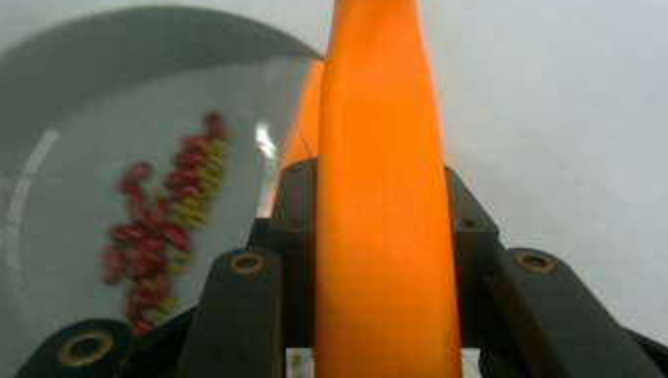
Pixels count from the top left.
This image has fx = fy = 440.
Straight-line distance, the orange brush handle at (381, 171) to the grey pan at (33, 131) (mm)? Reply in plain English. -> The actual distance between the orange brush handle at (381, 171) and the grey pan at (33, 131) is close to 213 millimetres.
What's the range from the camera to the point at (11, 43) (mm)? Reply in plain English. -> As far as I can tell, the point at (11, 43) is 246 millimetres from the camera.
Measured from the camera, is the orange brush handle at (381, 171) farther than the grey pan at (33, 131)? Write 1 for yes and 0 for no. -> 0
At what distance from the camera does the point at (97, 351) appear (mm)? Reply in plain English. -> The distance between the lens and the point at (97, 351) is 58 millimetres.
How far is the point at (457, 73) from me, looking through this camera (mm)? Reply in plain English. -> Seen from the camera, the point at (457, 73) lies at a depth of 205 millimetres.
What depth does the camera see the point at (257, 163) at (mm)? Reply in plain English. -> The camera is separated from the point at (257, 163) by 198 millimetres.
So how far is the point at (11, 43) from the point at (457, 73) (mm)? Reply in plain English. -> The estimated distance from the point at (457, 73) to the point at (11, 43) is 253 millimetres.
